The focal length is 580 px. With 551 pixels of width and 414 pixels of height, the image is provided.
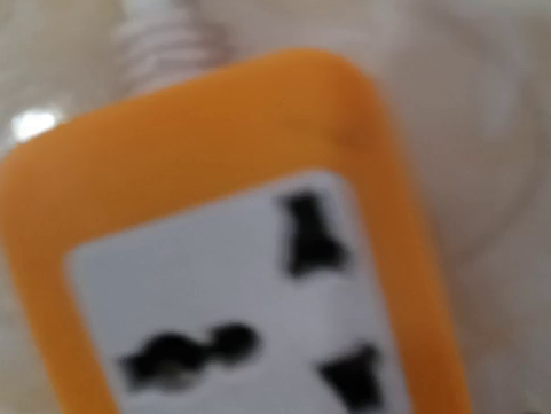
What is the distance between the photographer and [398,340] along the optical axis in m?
0.07

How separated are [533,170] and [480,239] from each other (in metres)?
0.02

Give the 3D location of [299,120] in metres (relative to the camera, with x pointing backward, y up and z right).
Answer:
(-0.065, 0.010, 0.003)

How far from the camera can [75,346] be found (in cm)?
6.7

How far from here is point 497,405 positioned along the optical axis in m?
0.10

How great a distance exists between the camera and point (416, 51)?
9.6 centimetres

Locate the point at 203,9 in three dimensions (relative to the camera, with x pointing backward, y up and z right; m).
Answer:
(-0.093, 0.033, -0.012)

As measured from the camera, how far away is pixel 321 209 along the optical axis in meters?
0.07

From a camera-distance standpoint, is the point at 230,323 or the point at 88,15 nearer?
the point at 230,323

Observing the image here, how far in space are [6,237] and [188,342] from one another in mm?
25

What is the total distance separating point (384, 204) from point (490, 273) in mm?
44

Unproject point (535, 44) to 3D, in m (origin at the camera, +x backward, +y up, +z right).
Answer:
(-0.097, 0.029, 0.046)

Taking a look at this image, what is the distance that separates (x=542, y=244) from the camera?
0.10 metres

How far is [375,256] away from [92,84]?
5.6cm

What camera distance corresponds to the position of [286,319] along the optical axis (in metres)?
0.07

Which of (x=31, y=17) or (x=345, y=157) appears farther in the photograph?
(x=31, y=17)

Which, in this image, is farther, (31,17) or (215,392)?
(31,17)

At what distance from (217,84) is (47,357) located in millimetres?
38

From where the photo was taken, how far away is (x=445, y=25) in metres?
0.10

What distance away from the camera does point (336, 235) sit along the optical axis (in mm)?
67
